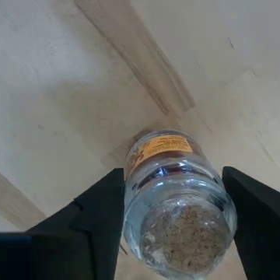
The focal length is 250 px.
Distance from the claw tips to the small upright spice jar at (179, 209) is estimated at 1.4 in.
